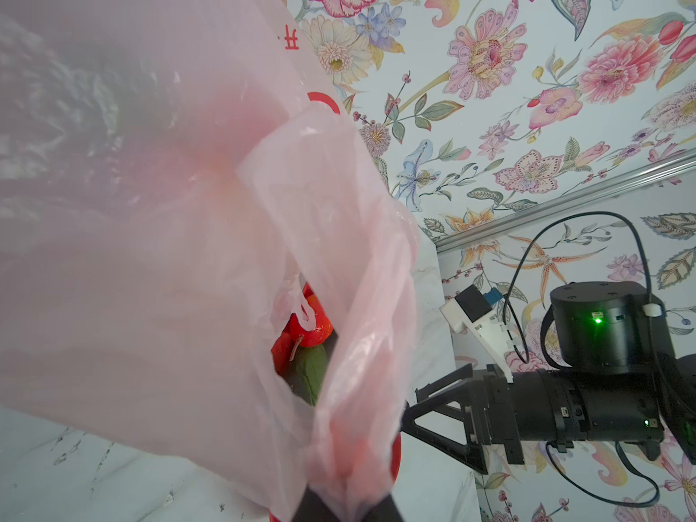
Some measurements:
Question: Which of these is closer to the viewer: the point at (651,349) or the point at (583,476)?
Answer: The point at (651,349)

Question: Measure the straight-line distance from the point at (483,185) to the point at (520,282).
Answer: 10.9 inches

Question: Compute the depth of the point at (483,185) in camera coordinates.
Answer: 31.4 inches

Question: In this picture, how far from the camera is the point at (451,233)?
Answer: 38.3 inches

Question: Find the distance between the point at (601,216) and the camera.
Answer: 30.2 inches

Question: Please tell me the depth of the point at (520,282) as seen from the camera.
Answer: 32.6 inches

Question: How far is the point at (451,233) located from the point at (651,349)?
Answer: 30.1 inches

